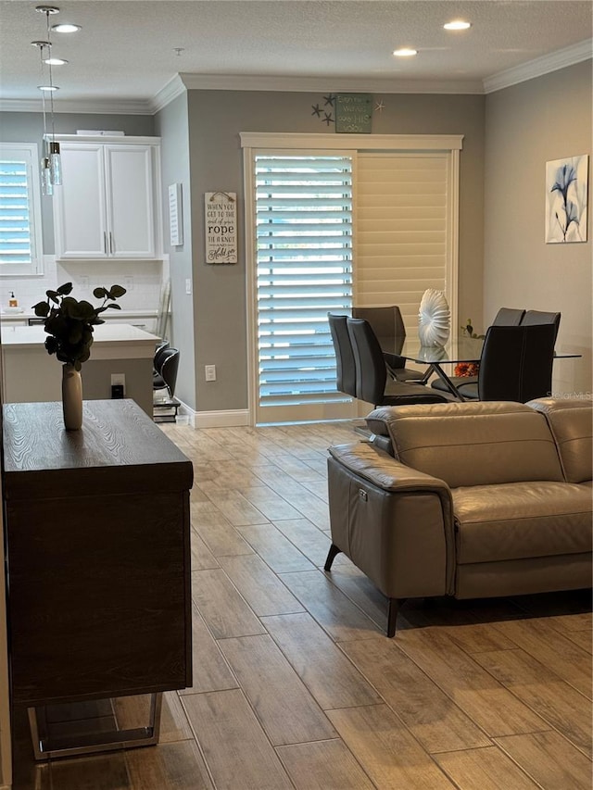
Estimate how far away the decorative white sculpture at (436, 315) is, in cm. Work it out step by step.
Opposite edges: (433, 289), (433, 347)
Actual span ≈ 38.1 cm
Span in pixels = 347 − 289 = 58 px
Focal length ≈ 950 px
Depth = focal length × actual span ÷ span in pixels = 950 × 38.1 ÷ 58 = 624.1 cm
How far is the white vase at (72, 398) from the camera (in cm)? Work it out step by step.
Opposite edges: (72, 366), (72, 431)
Actual span ≈ 20.7 cm
Span in pixels = 431 − 366 = 65 px
Depth = focal length × actual span ÷ span in pixels = 950 × 20.7 ÷ 65 = 302.5 cm
